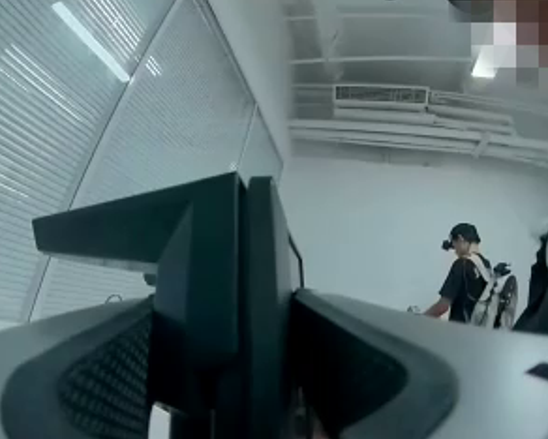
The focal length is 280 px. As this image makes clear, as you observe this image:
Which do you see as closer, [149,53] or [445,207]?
[149,53]

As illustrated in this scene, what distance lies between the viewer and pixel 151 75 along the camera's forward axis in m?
0.92

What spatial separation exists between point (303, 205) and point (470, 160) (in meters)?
1.98

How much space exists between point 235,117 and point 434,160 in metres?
2.40

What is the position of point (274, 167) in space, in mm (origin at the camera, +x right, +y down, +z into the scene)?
(16, -489, 2694)

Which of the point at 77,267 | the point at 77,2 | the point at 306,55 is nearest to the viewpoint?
the point at 77,2

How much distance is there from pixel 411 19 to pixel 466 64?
2.496 feet

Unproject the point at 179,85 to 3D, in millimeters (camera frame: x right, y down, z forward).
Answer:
(-410, -585, 1098)

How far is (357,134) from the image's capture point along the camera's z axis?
2723 millimetres

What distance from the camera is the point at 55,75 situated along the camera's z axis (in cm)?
57.2

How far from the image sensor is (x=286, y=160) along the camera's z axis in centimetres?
295.6

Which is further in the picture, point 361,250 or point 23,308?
point 361,250

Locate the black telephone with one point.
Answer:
(220, 389)

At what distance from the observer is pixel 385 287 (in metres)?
2.64

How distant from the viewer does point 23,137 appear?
0.54 m

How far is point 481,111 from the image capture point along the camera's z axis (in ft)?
7.98

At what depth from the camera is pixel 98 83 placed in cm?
71.7

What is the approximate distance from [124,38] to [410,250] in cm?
283.8
